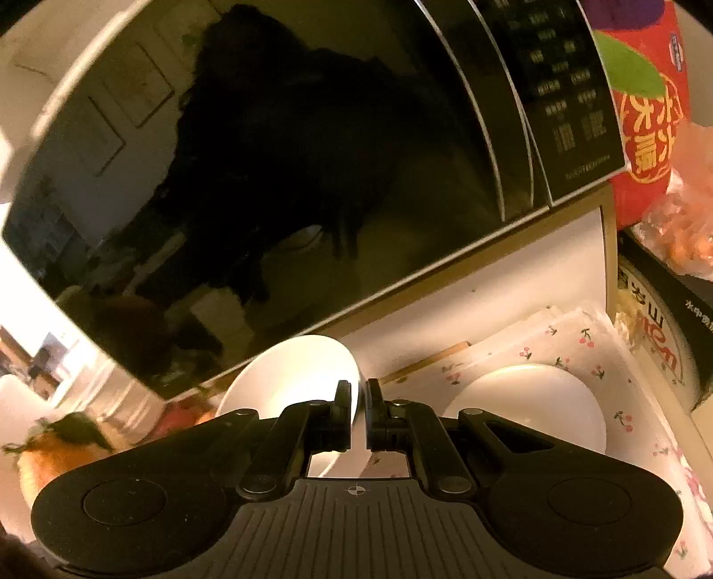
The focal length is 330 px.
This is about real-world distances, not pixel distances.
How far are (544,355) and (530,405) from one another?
0.201 ft

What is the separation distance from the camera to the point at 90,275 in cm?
18.7

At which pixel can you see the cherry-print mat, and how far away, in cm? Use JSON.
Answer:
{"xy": [575, 338], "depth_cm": 23.6}

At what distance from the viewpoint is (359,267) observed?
0.667ft

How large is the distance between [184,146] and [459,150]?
14.8cm

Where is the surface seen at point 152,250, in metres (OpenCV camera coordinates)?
(-0.132, -0.037, 0.182)

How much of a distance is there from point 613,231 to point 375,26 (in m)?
0.28

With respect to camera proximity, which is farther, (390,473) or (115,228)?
(390,473)

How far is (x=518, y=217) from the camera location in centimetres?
18.6

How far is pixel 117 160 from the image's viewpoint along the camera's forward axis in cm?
14.2

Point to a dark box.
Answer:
(679,300)

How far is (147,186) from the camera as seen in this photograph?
155 mm

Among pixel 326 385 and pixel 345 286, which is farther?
pixel 345 286

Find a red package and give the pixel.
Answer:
(642,111)

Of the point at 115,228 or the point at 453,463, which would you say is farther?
the point at 115,228

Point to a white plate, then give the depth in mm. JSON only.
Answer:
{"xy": [530, 401], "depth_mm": 205}

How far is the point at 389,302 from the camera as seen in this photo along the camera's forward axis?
0.923ft

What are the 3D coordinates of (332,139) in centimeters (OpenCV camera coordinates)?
(-1.3, -8.5, 15.2)

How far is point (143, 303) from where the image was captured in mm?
207

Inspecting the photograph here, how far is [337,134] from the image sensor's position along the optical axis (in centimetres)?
15.1

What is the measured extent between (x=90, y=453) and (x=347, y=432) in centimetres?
29.8
